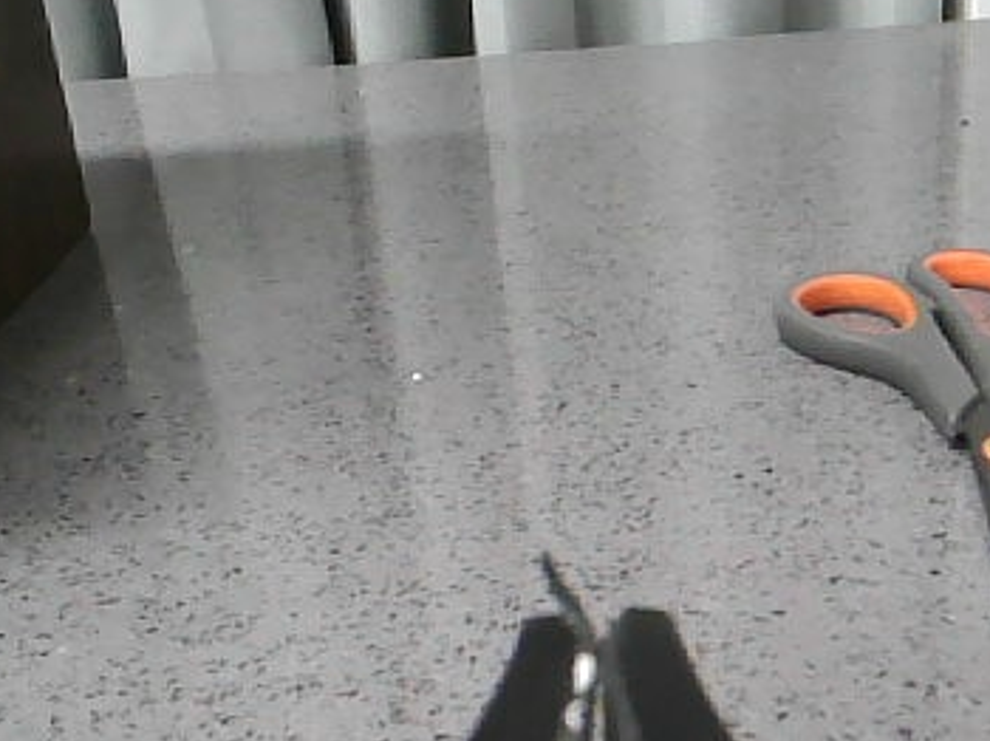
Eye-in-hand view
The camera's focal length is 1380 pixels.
[INFO] range to the scissors at pixel column 985, row 425 from gripper tips: 9 in
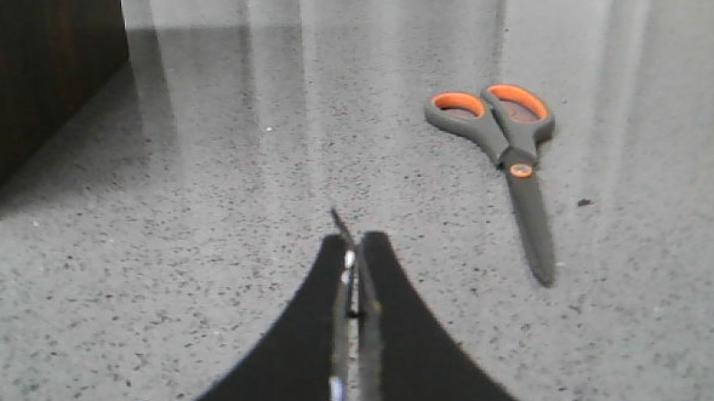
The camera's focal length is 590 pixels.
[INFO] range to the scissors at pixel column 512, row 160 from gripper tips: 8 in
